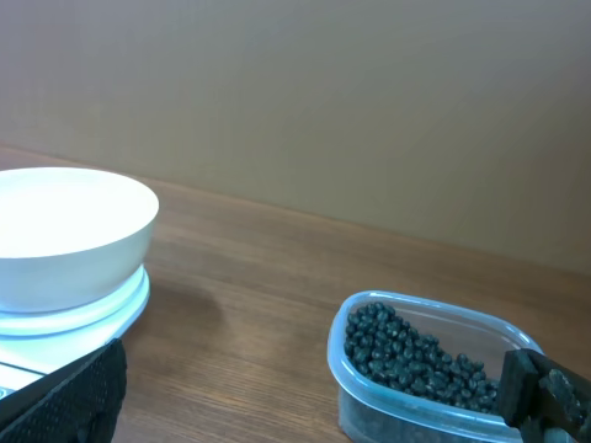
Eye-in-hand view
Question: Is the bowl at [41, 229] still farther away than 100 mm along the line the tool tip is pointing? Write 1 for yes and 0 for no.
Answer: 1

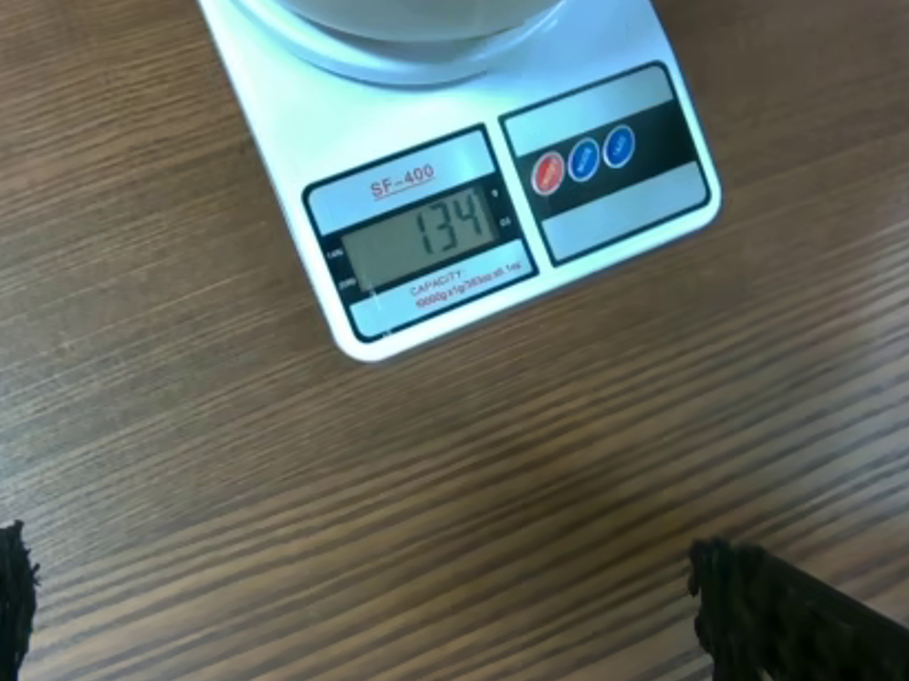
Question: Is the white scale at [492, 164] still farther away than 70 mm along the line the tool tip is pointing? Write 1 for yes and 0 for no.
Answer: 1

